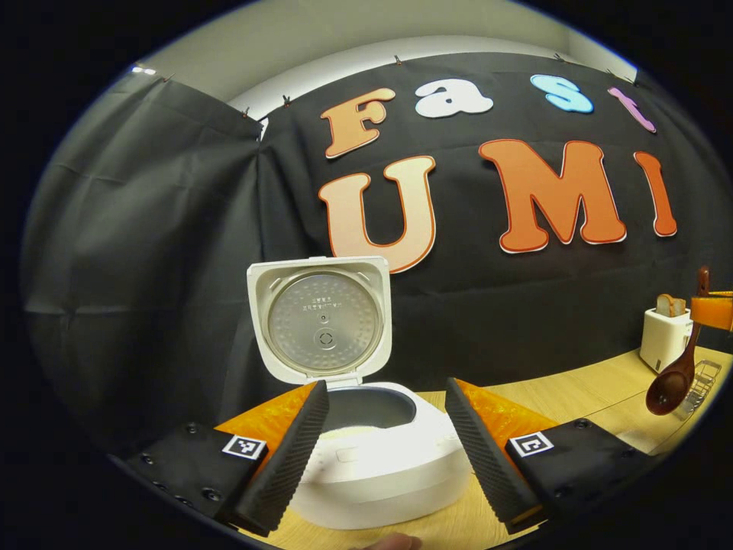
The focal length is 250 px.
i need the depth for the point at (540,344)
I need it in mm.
473
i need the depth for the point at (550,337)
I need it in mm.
462
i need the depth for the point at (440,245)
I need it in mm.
515
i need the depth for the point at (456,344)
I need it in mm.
533
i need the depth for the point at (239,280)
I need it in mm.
683
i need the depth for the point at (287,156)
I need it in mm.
804
